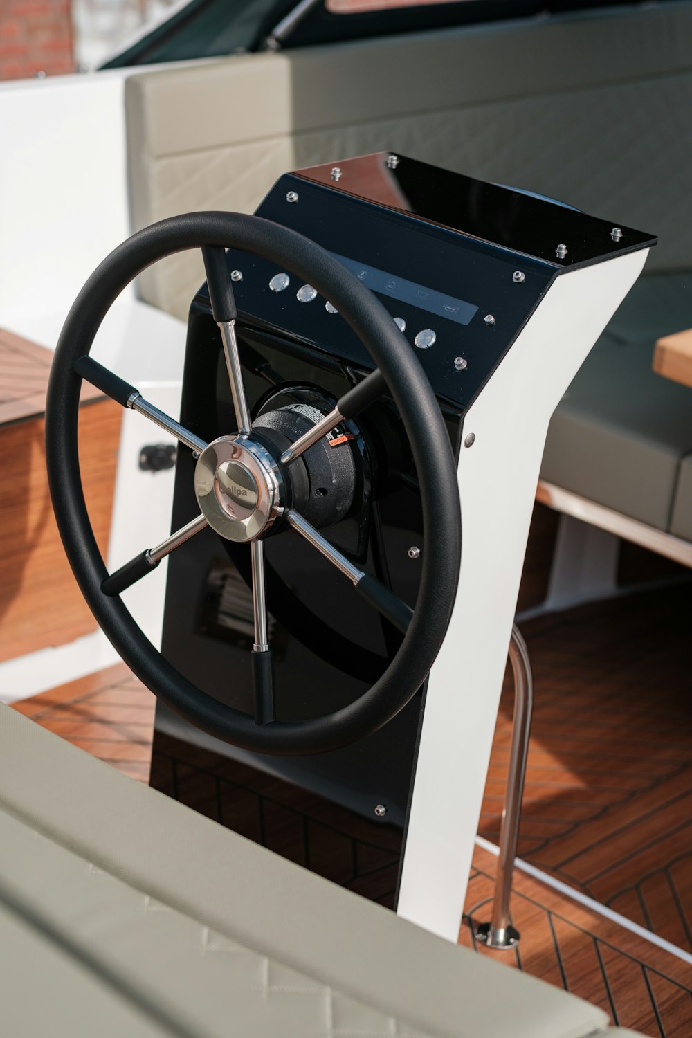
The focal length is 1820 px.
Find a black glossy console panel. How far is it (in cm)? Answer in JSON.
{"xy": [307, 344], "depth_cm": 127.1}
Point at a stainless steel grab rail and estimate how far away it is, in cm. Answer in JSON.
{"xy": [511, 798], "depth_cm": 158.7}
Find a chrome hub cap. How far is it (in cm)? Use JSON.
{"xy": [238, 488], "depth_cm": 115.9}
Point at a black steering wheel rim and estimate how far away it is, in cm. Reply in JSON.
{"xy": [415, 428], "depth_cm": 108.0}
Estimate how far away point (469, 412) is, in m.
1.200
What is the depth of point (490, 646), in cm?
131.9
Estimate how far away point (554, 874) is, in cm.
185.7
